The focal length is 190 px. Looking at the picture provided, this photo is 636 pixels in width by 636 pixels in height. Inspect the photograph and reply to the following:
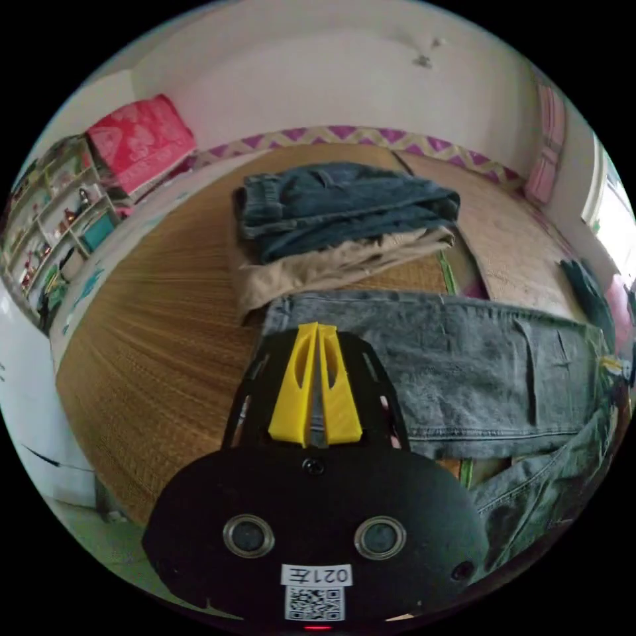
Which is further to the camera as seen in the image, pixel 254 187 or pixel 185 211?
pixel 185 211

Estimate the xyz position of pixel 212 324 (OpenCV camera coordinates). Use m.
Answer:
(-0.155, 0.000, 0.241)

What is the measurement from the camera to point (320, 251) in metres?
0.240

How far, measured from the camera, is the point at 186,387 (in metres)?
0.193

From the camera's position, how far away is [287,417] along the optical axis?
6.7 centimetres

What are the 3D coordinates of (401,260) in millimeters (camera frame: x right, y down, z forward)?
(131, -105, 283)

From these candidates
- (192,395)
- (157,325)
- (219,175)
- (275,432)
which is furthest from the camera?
(219,175)

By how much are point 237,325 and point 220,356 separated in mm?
47

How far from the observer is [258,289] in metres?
0.219

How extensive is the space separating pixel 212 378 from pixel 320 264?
0.200 m

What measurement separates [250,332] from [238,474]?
0.662 ft

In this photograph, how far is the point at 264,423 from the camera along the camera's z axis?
6.5 cm

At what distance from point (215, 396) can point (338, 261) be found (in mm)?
232

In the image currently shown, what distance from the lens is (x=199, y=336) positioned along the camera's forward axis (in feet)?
0.761

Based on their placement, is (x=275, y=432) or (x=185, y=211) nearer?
(x=275, y=432)

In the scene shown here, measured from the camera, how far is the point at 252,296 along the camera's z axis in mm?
218

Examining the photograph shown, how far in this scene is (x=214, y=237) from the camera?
1.225ft

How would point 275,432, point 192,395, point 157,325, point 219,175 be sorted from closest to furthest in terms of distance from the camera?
point 275,432
point 192,395
point 157,325
point 219,175

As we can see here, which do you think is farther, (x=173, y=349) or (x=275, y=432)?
(x=173, y=349)

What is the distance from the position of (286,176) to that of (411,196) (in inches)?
9.35

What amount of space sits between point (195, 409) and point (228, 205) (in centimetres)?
58.4

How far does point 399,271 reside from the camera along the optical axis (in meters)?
0.275

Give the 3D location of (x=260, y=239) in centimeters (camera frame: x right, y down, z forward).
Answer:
(-8.3, -11.4, 22.9)
